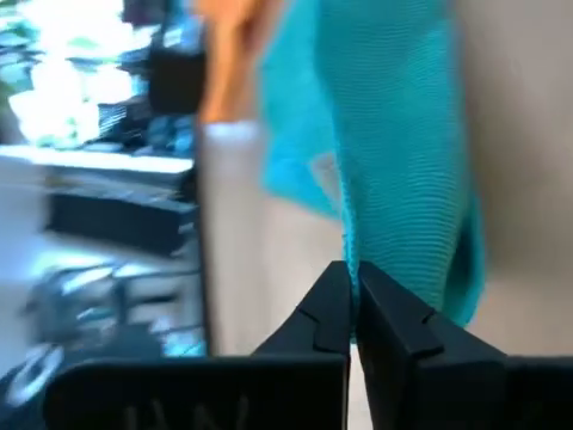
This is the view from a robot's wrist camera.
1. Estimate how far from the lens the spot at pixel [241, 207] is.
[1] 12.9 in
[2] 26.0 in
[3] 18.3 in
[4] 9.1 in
[3]
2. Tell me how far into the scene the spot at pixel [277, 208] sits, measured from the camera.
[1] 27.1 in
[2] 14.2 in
[2]
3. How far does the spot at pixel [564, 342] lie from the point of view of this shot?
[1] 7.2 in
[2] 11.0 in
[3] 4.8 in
[3]
